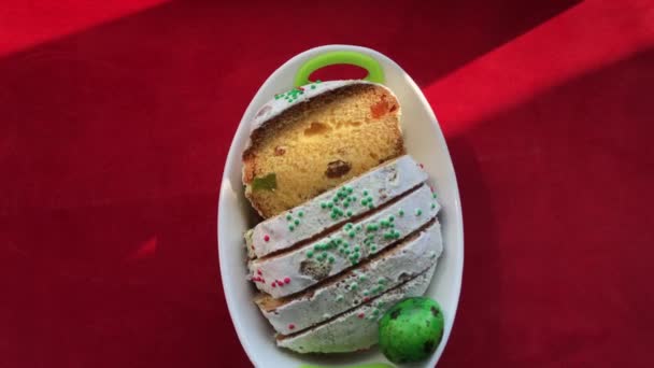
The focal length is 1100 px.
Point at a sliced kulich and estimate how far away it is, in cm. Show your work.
Pixel: (343, 246)
Endpoints: (257, 287), (436, 201)
Apparent span = √((436 − 257)² + (287 − 201)²) = 199 px
True span ≈ 8.9 cm
Depth = focal length × true span ÷ apparent span = 1100 × 8.9 ÷ 199 = 49.2 cm
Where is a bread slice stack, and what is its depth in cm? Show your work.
Pixel: (345, 258)
Endpoints: (270, 323), (429, 187)
Apparent span = √((429 − 270)² + (323 − 187)²) = 209 px
True span ≈ 9.5 cm
Depth = focal length × true span ÷ apparent span = 1100 × 9.5 ÷ 209 = 50.0 cm
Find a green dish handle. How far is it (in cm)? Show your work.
Pixel: (340, 59)
Endpoints: (298, 69), (380, 65)
Apparent span = √((380 − 298)² + (69 − 65)²) = 82 px
True span ≈ 4.0 cm
Depth = focal length × true span ÷ apparent span = 1100 × 4.0 ÷ 82 = 53.7 cm
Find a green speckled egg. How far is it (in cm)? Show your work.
Pixel: (411, 329)
Endpoints: (386, 356), (436, 302)
Apparent span = √((436 − 386)² + (356 − 302)²) = 74 px
True span ≈ 3.2 cm
Depth = focal length × true span ÷ apparent span = 1100 × 3.2 ÷ 74 = 47.6 cm
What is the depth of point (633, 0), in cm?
60.4
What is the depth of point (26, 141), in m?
0.57
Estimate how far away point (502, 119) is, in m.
0.59
